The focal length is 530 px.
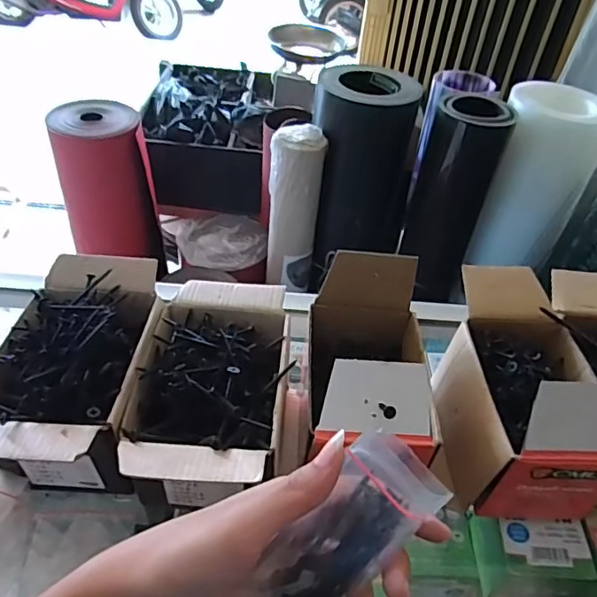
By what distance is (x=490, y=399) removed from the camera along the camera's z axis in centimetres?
35.5

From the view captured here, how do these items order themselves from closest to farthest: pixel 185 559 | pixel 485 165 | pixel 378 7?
pixel 185 559 → pixel 485 165 → pixel 378 7

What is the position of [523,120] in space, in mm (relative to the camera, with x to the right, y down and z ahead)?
(506, -399, 1197)

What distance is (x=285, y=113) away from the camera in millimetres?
1399

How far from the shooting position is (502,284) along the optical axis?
43.2 centimetres

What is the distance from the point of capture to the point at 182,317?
1.317 feet

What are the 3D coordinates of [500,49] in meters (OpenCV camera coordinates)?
(0.833, -1.026, 2.193)

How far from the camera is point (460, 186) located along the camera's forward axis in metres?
1.206

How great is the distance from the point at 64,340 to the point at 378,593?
30.6 centimetres

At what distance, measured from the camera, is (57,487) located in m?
0.354

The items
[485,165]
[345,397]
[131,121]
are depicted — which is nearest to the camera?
[345,397]

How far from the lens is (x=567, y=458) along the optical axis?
0.329m

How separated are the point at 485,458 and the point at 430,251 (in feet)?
3.239

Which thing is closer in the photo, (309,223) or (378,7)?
(309,223)

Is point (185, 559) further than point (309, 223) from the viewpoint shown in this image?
No

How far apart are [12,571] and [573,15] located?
2.540 metres

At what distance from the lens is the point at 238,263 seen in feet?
4.769

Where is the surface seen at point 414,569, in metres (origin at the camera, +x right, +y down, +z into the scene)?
(0.092, 0.213, 0.419)

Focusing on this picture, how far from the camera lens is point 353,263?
0.392m

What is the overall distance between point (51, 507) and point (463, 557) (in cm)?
30.8

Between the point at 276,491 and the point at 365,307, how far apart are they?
22.6 centimetres

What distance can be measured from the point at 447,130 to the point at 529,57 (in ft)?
4.550

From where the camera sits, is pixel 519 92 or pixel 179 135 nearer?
pixel 519 92
